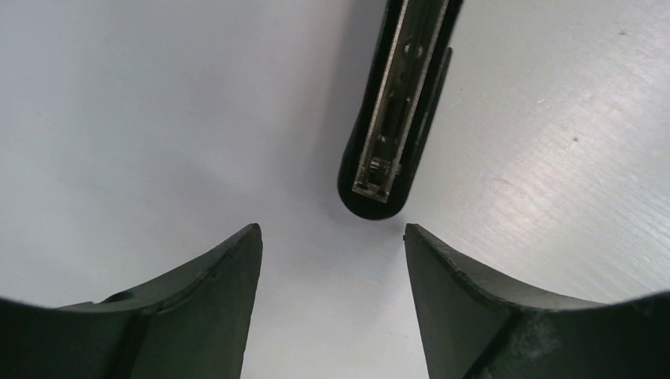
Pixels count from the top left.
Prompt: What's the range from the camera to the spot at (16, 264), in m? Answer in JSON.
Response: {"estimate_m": 0.219}

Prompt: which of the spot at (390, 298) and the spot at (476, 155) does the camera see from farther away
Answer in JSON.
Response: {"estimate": "spot at (390, 298)"}

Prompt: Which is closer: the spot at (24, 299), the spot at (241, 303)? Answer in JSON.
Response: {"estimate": "spot at (241, 303)"}

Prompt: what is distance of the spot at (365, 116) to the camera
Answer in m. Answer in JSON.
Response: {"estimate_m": 0.128}

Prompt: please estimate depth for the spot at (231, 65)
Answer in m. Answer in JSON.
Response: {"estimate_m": 0.147}

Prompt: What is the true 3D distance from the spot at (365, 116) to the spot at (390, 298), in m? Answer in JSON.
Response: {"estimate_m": 0.094}

